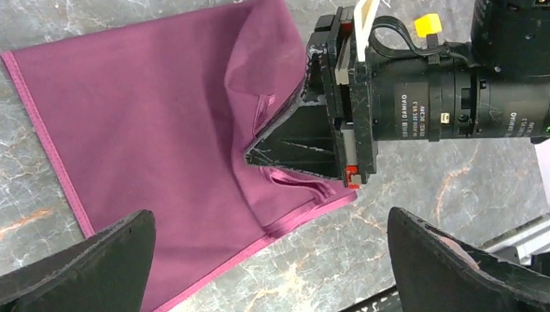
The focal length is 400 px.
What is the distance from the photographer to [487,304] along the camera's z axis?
78 millimetres

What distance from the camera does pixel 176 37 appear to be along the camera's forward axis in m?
0.39

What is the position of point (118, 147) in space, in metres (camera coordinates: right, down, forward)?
(-0.133, -0.007, 0.341)

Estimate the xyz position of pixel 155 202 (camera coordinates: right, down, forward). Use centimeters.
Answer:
(-10.5, 4.1, 35.1)

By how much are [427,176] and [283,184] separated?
0.815ft

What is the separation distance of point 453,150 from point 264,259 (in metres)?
0.37

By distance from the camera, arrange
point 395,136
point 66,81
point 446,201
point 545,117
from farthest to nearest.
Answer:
point 446,201 → point 66,81 → point 395,136 → point 545,117

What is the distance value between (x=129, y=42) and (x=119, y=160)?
0.11m

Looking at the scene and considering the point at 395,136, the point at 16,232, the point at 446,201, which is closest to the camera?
the point at 395,136

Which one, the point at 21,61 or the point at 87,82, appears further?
the point at 87,82

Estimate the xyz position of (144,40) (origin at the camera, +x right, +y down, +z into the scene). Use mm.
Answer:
(-119, -105, 369)

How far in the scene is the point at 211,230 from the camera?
375 mm

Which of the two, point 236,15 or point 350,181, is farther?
point 236,15

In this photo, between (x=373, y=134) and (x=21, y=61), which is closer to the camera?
(x=373, y=134)

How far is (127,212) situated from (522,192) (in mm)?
674

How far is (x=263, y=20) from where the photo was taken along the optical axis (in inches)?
16.79

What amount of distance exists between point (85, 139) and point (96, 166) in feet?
0.08

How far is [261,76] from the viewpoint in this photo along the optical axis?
421 mm

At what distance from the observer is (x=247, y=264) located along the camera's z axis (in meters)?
0.39

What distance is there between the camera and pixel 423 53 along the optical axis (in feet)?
0.77

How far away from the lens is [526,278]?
3.23 inches

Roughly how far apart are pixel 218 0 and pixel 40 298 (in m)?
0.40

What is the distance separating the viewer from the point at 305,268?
42.8cm
